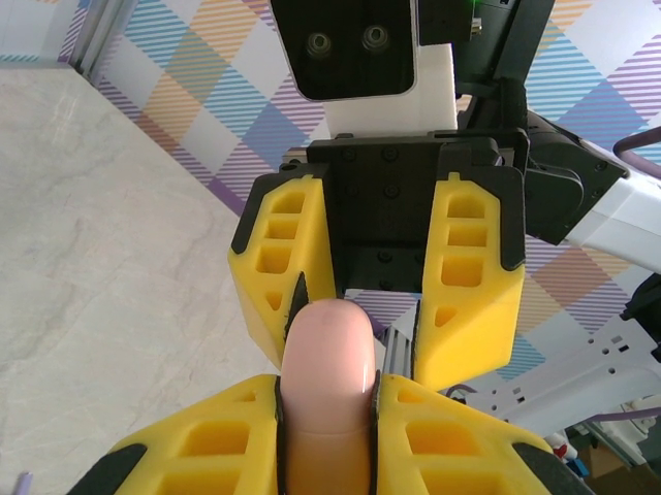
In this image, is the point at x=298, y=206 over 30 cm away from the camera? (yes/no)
No
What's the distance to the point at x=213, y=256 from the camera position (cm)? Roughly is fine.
58 cm
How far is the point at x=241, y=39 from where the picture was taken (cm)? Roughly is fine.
65 cm
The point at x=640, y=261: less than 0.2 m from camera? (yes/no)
No
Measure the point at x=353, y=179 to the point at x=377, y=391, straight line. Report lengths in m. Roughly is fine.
0.10 m
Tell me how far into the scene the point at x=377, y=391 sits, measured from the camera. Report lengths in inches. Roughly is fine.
3 in
